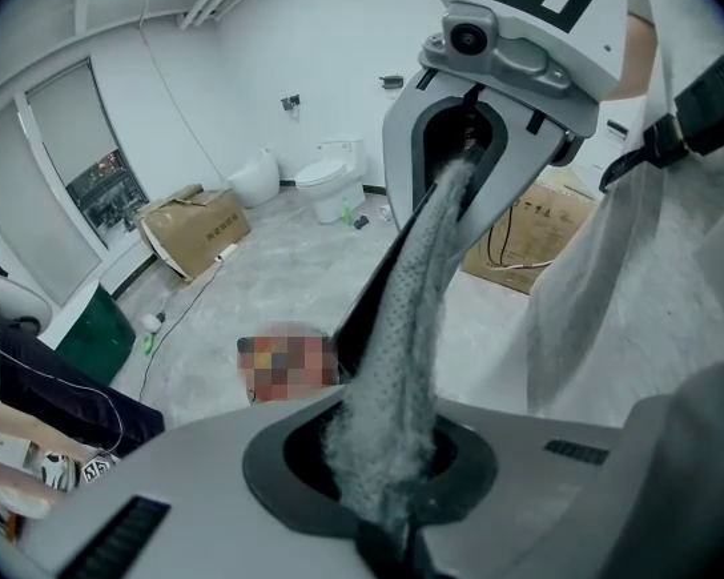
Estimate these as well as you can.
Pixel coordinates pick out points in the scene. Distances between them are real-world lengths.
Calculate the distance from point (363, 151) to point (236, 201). ~1281 mm
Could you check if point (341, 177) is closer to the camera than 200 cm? yes
